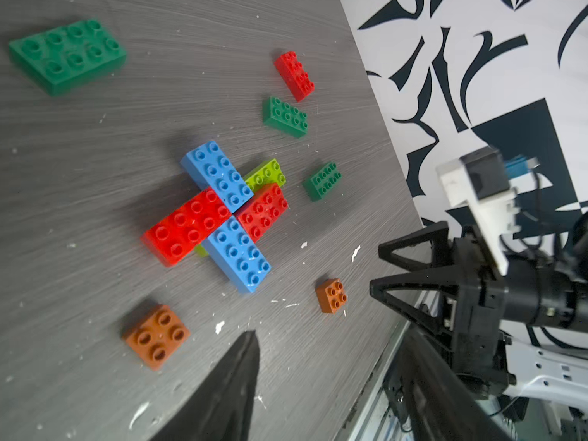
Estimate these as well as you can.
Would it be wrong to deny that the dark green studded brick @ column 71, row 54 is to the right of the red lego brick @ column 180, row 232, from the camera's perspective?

no

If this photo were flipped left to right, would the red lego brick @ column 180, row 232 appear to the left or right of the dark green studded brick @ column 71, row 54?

left

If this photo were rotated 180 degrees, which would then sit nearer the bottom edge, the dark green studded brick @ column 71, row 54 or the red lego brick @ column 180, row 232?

the dark green studded brick

